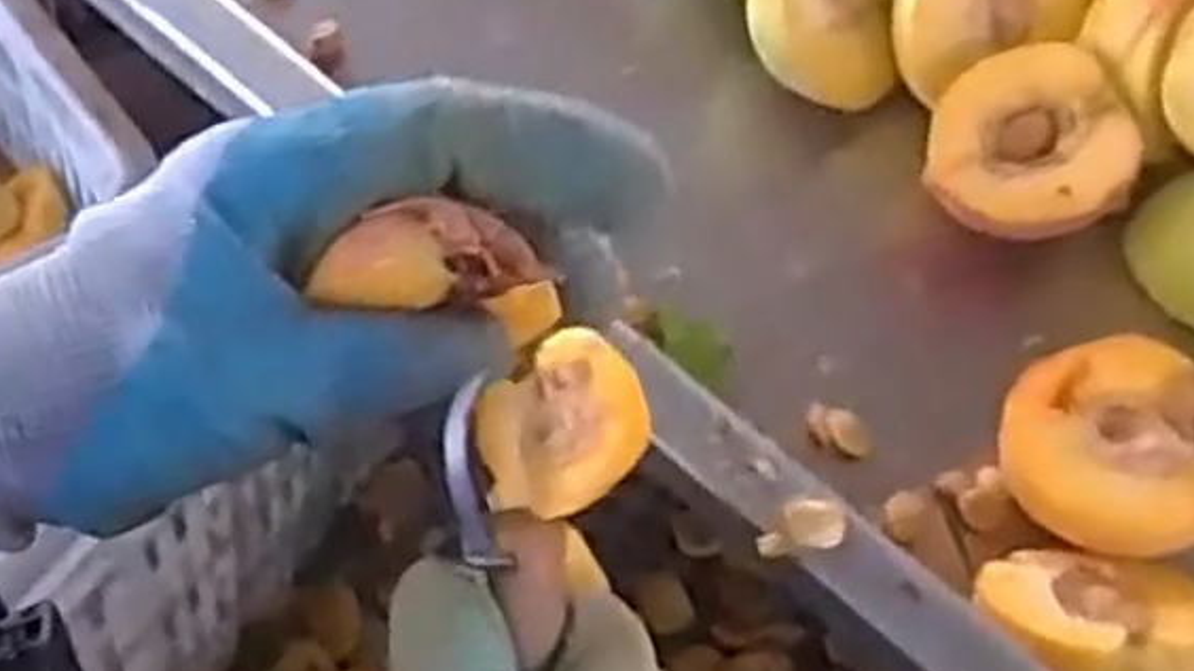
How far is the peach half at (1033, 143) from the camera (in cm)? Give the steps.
Opposite edges: (924, 146), (1144, 144)
Actual size ≈ 6.6 cm
Size in the image = √((1144 − 924)² + (146 − 144)²) = 220 px
Focal length ≈ 1520 px
Distance = focal length × actual size / size in the image = 1520 × 6.6 / 220 = 45.6 cm
